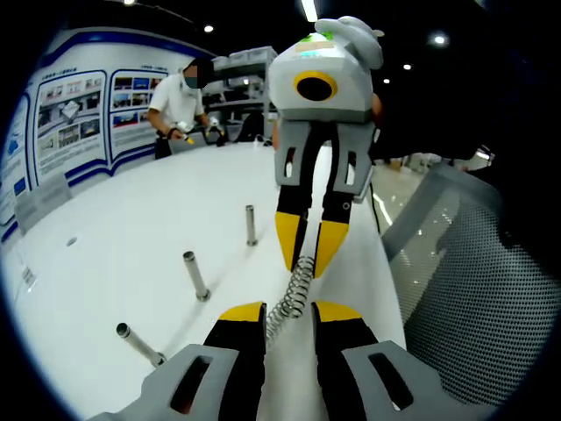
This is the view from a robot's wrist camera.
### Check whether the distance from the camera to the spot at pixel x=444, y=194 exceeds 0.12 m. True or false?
true

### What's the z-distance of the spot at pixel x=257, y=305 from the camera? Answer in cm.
Looks like 10.2 cm.

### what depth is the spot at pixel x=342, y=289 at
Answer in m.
The camera is 0.191 m from the spot at pixel x=342, y=289.

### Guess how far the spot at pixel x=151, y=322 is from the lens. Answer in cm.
The spot at pixel x=151, y=322 sits about 12.8 cm away.

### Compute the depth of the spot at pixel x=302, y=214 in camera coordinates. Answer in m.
Roughly 0.143 m.

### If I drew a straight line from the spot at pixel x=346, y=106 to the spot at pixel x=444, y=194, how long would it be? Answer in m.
Around 0.208 m, point to point.

